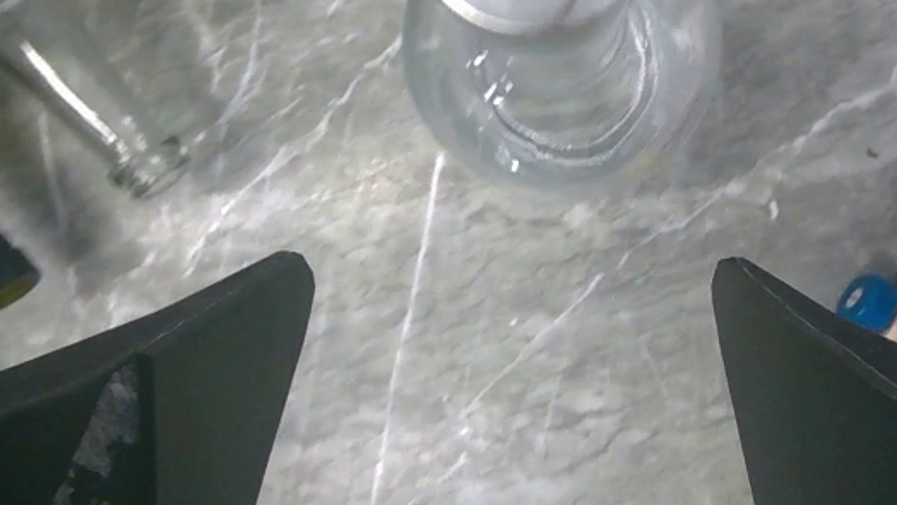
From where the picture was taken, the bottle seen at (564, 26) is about 10.5 cm away.
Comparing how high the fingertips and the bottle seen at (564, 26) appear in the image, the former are lower.
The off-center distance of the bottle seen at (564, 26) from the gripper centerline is 1.0 cm right.
